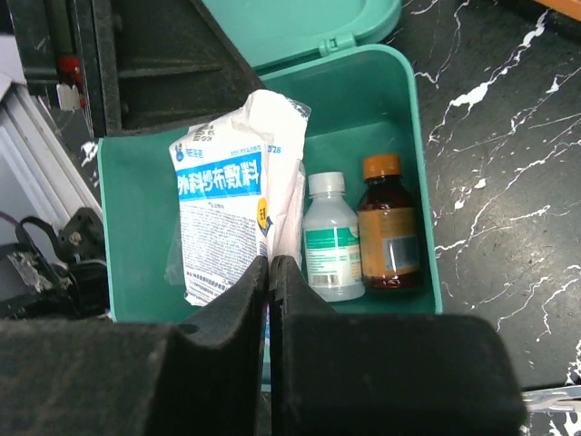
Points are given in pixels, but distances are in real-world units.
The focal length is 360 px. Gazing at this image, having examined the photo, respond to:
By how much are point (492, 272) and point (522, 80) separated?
14.5 cm

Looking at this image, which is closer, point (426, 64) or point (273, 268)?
point (273, 268)

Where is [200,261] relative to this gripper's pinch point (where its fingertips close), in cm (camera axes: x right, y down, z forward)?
(-4.0, 0.4, 3.9)

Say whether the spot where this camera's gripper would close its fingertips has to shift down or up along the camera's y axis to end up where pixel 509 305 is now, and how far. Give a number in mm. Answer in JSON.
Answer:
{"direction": "down", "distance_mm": 47}

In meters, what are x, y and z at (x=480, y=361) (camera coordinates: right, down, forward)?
(0.017, 0.012, 0.031)

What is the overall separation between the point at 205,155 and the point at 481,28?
24.3 cm

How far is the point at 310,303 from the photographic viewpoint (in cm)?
9.0

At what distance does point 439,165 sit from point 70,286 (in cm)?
34.9

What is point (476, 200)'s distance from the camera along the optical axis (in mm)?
274

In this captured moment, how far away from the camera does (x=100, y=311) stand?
0.382 meters

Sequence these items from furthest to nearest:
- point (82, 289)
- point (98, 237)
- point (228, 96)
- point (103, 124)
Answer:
point (98, 237) > point (82, 289) > point (228, 96) > point (103, 124)

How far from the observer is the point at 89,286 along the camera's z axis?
366mm

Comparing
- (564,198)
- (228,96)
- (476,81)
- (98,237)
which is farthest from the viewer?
(98,237)

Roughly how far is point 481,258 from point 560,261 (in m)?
0.051

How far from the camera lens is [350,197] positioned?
296mm

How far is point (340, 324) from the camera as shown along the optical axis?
34 mm

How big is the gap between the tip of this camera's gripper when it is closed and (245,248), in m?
0.017

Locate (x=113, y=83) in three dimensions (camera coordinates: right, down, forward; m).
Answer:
(-0.062, -0.049, 0.125)

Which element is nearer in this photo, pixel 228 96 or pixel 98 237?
pixel 228 96

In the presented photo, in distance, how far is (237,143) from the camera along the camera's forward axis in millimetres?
153

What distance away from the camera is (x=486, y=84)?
27.1 centimetres

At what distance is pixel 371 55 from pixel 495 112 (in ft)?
0.468

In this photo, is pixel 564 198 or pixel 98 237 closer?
pixel 564 198

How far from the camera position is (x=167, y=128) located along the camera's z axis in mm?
152

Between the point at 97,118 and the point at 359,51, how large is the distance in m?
0.126

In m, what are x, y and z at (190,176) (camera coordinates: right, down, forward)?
(-0.051, -0.023, 0.182)

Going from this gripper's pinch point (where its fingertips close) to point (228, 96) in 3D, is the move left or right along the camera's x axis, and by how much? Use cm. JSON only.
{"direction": "left", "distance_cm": 2.1}
